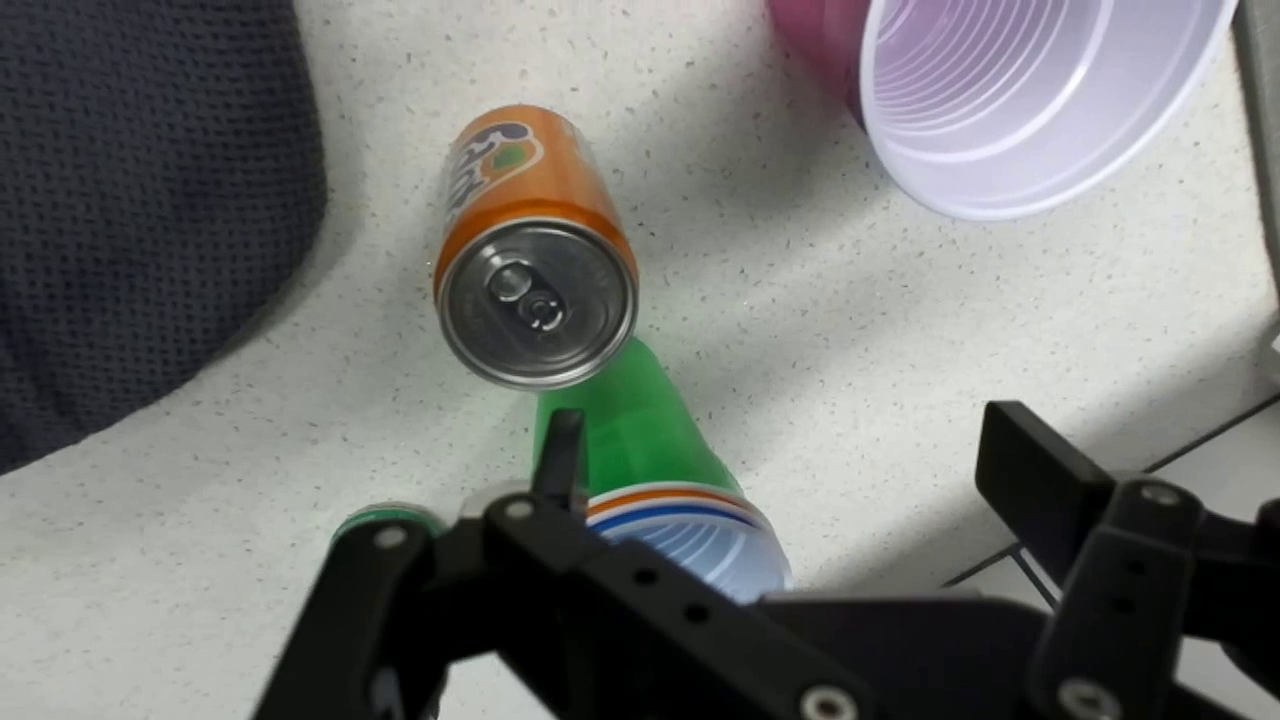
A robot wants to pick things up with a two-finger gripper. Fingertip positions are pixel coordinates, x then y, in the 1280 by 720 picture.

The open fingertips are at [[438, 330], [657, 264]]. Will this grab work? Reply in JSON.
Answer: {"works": true}

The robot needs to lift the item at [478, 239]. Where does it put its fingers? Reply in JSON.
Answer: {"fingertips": [[401, 266], [657, 242]]}

